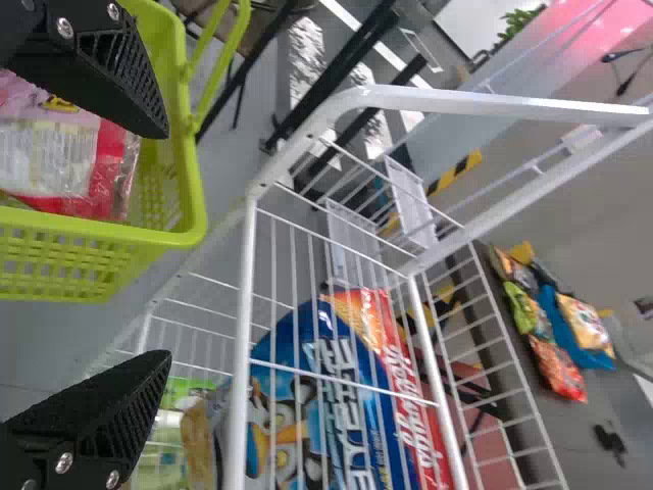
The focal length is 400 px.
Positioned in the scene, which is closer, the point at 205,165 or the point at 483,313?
the point at 483,313

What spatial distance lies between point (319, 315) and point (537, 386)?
2.849 feet

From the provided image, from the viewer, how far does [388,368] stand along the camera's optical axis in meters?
0.44

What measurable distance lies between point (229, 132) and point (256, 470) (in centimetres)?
186.3

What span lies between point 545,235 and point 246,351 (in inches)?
61.09

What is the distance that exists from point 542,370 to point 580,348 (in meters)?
0.24

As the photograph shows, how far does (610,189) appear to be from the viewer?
1413 mm

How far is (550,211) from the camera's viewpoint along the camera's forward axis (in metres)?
1.54

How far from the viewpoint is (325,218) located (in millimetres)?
2202

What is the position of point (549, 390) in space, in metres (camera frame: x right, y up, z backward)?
(0.596, -0.405, -1.088)

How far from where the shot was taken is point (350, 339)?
0.45 meters

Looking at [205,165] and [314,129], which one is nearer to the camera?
[314,129]

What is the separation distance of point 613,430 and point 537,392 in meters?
0.44

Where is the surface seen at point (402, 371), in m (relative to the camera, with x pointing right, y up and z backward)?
(0.079, -0.143, -0.446)

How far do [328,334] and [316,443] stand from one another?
0.11 metres

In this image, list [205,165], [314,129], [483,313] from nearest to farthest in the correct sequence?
[314,129], [483,313], [205,165]

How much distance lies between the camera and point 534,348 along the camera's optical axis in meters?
1.12

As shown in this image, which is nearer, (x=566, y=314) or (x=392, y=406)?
(x=392, y=406)

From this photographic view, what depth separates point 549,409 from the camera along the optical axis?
40.32 inches

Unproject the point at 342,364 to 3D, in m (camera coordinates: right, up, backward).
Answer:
(0.012, -0.133, -0.435)

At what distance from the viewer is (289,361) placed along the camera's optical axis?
44.7 cm

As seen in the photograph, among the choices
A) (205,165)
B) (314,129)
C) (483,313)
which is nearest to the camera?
(314,129)

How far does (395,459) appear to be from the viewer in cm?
38.8
